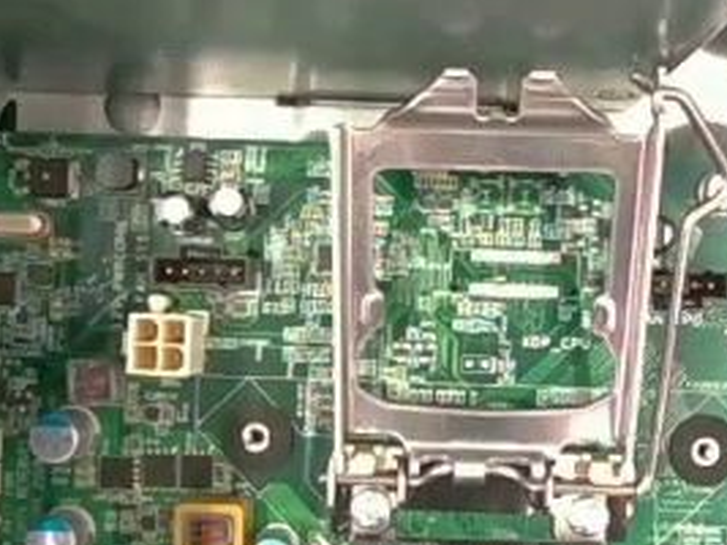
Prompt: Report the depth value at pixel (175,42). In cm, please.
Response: 15.3

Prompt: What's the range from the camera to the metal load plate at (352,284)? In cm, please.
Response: 16.8

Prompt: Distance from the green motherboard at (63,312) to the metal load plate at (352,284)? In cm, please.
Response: 5.2

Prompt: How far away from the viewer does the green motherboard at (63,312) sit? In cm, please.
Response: 18.4

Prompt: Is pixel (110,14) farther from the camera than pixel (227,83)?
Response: no

